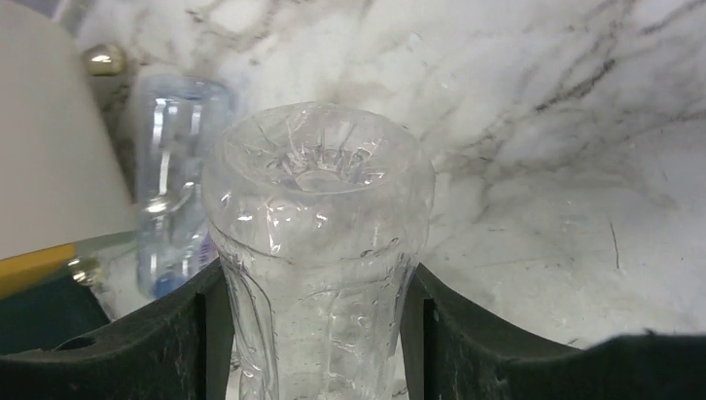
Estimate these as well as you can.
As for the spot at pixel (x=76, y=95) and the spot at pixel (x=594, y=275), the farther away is the spot at pixel (x=76, y=95).
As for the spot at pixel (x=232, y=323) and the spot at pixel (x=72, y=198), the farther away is the spot at pixel (x=72, y=198).
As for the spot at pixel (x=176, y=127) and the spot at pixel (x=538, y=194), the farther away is the spot at pixel (x=176, y=127).
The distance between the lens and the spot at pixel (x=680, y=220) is 15.2 cm.
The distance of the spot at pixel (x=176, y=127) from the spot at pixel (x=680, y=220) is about 25.9 cm.
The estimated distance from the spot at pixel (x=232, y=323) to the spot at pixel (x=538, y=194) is 13.1 cm.
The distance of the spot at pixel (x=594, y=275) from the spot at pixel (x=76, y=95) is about 34.3 cm.
